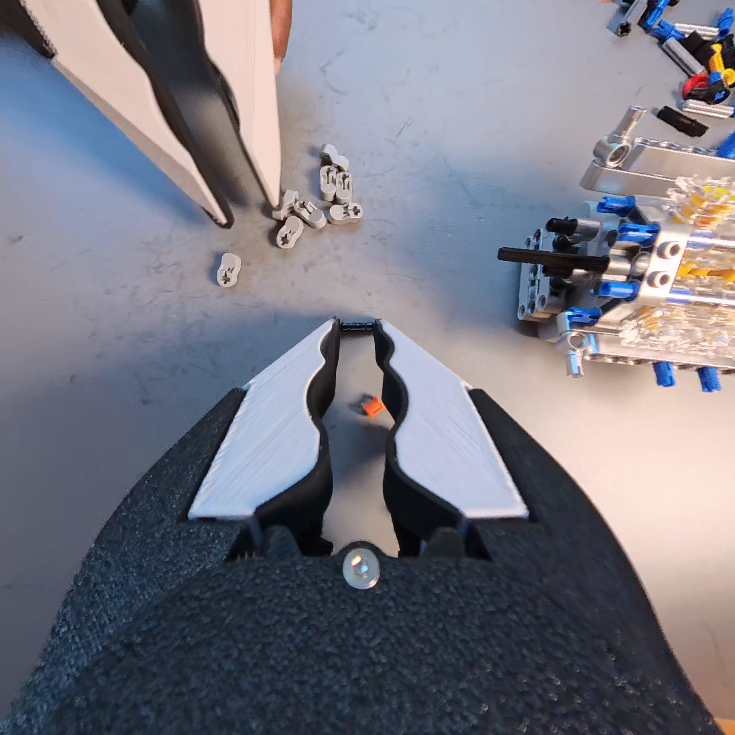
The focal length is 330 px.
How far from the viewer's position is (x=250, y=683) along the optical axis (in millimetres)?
42

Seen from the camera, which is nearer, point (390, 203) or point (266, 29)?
point (266, 29)

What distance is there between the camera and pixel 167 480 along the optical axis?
69 mm

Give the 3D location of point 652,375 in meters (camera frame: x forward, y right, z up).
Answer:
(0.159, 0.137, -0.003)

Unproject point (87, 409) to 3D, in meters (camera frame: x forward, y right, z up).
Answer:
(0.147, -0.128, -0.019)

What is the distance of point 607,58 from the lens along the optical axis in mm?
168

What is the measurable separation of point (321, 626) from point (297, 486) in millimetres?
26

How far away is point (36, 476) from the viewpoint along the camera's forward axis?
14.5cm

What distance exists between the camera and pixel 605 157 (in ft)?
0.355

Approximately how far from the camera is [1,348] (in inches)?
5.78

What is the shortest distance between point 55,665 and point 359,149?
7.60 inches

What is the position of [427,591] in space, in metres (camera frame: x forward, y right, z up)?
(0.050, 0.009, -0.034)

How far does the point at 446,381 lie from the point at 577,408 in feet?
0.314

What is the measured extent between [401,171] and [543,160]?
0.072 metres

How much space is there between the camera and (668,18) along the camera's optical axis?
0.556ft

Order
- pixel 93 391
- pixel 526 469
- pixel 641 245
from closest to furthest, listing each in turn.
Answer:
1. pixel 526 469
2. pixel 641 245
3. pixel 93 391

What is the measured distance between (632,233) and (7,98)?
27.6 centimetres

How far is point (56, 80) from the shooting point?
0.155 meters

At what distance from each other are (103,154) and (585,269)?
221 mm

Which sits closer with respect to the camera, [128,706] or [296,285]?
[128,706]

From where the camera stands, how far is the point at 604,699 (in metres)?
0.041

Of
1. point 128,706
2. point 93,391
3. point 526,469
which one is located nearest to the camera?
point 128,706

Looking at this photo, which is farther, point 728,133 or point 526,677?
point 728,133
